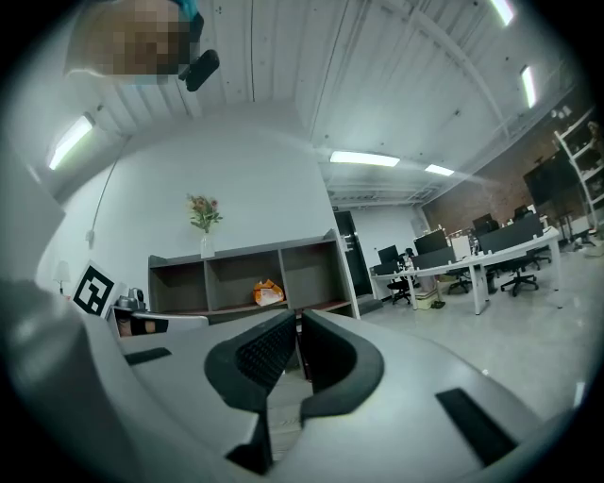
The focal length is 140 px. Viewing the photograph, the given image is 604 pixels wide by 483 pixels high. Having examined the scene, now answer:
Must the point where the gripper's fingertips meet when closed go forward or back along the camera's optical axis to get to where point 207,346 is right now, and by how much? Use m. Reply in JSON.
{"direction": "back", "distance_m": 0.059}

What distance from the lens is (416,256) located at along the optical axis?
2104 mm

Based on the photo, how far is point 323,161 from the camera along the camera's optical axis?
7.283ft

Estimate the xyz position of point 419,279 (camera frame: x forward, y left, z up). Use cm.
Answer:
(229.0, -232.2, -79.6)

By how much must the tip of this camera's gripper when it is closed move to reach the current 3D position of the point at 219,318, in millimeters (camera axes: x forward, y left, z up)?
(410, 348, -287)

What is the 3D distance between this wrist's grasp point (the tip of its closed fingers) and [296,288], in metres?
0.580

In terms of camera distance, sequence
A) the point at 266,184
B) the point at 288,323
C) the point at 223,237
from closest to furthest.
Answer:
the point at 288,323 → the point at 223,237 → the point at 266,184

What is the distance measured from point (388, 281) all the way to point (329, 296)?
3.589 m

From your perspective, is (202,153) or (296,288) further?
(202,153)

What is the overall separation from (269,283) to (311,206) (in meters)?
0.497

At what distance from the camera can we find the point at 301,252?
71.1cm

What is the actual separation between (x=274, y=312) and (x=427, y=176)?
4786 mm

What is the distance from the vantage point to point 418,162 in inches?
96.43

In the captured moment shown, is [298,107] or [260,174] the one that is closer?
[260,174]

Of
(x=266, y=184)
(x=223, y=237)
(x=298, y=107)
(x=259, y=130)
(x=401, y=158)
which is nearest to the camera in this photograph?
(x=223, y=237)

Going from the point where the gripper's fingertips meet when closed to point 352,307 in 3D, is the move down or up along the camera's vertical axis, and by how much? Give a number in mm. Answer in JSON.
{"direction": "down", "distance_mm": 233}

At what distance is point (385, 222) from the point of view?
4037 mm

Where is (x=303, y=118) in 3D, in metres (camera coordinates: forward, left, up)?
(1.458, -0.018, 1.509)

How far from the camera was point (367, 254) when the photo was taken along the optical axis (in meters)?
3.680

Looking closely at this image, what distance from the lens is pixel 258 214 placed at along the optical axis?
2.457ft

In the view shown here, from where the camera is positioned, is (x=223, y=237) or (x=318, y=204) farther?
(x=318, y=204)

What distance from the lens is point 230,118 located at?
97.5 centimetres

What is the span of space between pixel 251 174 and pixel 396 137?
8.327 ft

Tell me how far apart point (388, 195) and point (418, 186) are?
101.5cm

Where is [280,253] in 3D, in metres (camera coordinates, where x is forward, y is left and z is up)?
(0.569, 0.086, -0.056)

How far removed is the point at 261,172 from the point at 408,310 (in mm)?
3237

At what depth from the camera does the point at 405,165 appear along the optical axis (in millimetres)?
2362
